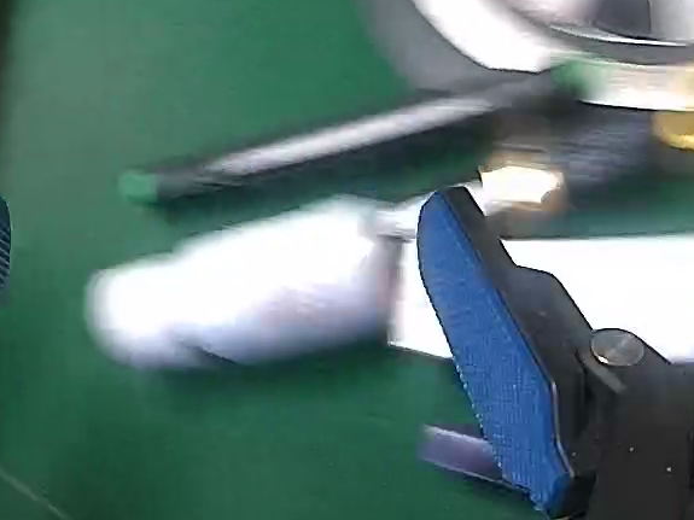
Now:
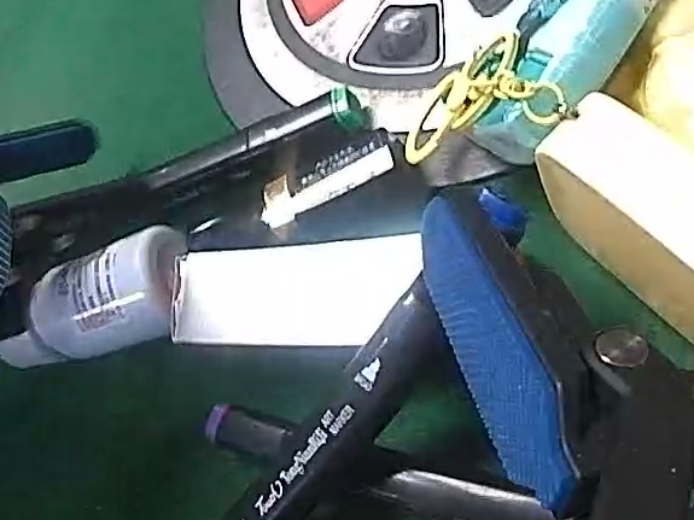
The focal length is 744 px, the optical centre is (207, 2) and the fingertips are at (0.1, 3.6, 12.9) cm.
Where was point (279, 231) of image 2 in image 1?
[512, 213]
